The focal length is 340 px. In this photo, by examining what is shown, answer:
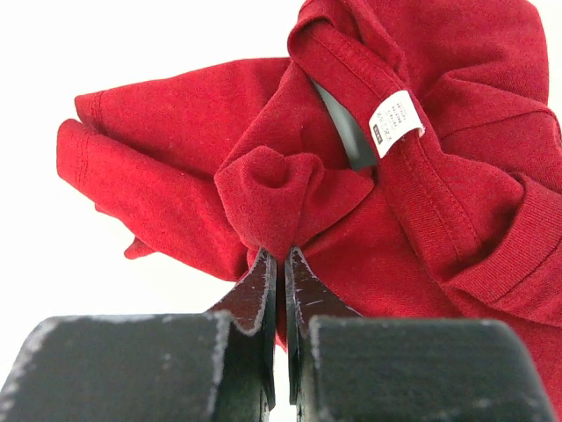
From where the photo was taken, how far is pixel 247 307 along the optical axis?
78 mm

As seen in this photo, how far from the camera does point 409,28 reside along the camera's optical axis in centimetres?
17.5

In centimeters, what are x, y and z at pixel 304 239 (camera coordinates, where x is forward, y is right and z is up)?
(15.7, 1.1, -1.6)

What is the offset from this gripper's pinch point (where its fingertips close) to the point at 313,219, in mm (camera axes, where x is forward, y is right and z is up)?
(9, 17, 11)

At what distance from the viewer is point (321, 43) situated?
6.72 inches

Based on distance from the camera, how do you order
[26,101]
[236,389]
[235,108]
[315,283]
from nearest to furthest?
[236,389], [315,283], [235,108], [26,101]

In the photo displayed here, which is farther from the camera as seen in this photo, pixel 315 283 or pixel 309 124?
pixel 309 124

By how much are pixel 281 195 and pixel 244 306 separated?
0.072 m

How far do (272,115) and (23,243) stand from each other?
0.295m

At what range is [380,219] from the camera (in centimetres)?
17.2

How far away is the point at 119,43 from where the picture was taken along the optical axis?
0.813 feet

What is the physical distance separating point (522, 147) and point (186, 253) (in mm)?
202

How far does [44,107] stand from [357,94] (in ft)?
0.853

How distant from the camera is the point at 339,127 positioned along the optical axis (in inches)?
6.96

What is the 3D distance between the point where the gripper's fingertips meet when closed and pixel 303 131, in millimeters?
62

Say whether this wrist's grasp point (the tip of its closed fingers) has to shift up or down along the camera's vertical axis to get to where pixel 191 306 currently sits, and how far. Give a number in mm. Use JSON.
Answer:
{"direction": "down", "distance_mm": 68}

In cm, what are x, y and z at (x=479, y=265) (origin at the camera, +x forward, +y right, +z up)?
(15.2, 9.2, -2.7)

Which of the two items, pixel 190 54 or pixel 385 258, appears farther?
pixel 190 54

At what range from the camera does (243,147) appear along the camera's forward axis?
0.165m

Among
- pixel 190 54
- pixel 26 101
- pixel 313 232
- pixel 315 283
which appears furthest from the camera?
pixel 26 101

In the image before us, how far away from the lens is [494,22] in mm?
165

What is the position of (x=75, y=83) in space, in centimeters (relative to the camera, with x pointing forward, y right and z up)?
(26.5, -16.3, 9.6)

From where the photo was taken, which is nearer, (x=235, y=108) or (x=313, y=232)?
(x=313, y=232)

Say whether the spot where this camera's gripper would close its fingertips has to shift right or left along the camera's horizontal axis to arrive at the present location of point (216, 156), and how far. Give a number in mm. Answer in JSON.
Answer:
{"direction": "left", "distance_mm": 38}

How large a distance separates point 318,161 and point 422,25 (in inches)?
3.71

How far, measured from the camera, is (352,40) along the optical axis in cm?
16.6

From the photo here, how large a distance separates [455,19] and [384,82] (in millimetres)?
55
